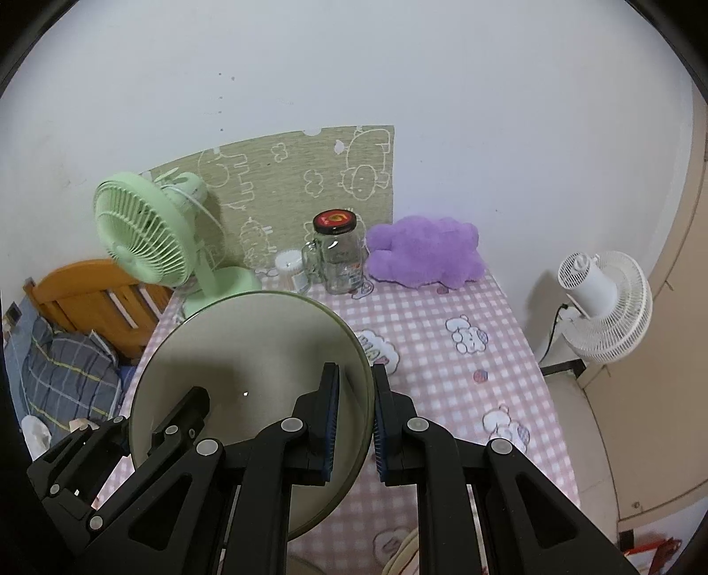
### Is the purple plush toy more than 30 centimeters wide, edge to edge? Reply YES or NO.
NO.

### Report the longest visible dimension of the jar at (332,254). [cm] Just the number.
15.0

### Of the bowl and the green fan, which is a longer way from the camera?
green fan

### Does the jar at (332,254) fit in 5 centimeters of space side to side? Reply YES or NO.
NO.

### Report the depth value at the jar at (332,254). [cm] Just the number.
44.1

